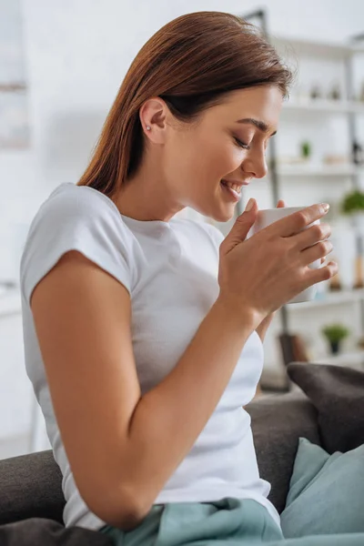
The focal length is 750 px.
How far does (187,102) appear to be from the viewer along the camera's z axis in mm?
1075

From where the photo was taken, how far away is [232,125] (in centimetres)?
107

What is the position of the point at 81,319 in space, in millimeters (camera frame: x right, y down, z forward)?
(-115, 53, 860)

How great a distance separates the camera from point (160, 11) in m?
4.14

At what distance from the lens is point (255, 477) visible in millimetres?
1088

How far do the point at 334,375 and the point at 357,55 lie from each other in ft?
13.0

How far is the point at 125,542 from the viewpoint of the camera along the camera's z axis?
92 cm

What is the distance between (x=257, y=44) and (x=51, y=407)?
1.94 feet

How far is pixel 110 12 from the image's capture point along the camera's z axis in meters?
3.95

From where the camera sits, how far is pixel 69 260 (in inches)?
35.3

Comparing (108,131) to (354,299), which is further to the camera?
(354,299)

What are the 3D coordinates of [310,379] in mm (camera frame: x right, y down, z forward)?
(252, 209, 1478)

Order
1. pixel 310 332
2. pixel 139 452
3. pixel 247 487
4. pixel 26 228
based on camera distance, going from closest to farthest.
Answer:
pixel 139 452
pixel 247 487
pixel 26 228
pixel 310 332

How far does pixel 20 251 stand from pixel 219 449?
265cm

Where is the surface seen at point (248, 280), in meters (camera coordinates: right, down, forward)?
(0.09, 0.01, 0.96)

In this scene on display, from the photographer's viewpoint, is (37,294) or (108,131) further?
(108,131)

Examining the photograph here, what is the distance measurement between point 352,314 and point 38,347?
4.22 metres

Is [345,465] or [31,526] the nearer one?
[31,526]

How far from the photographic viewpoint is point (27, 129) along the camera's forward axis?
3703 millimetres

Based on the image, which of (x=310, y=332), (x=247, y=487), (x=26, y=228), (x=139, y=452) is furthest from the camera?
(x=310, y=332)

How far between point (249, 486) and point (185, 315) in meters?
0.26

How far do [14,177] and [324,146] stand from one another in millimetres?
2159

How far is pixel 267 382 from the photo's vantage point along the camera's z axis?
4297 mm
